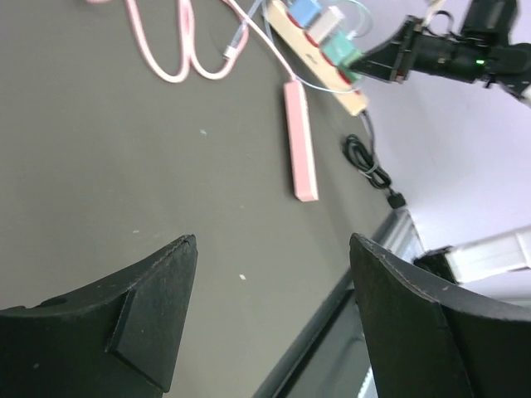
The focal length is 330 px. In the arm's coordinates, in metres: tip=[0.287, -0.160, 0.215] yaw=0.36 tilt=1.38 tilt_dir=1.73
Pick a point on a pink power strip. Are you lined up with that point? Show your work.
Pink power strip: pixel (303, 163)
Spot straight below the gripper: (108, 288)
Offset right in the picture ≈ 0.240 m
Offset up in the picture ≈ 0.213 m
Picture right, in the arm's axes = (cos(yaw), sin(yaw)) = (cos(0.36), sin(0.36)) = (0.936, 0.352)
Picture up, in the arm's axes = (-sin(yaw), cos(yaw)) = (-0.352, 0.936)
Move = offset right * picture right + offset up * picture up = 0.240 * (0.936, 0.352) + 0.213 * (-0.352, 0.936) = (0.150, 0.284) m
Goal = tip + move = (0.287, -0.160) + (0.150, 0.284) = (0.437, 0.124) m
Distance to move = sqrt(0.150^2 + 0.284^2) = 0.321 m
Lined up (within 0.02 m)? 0.321 >= 0.02, so no
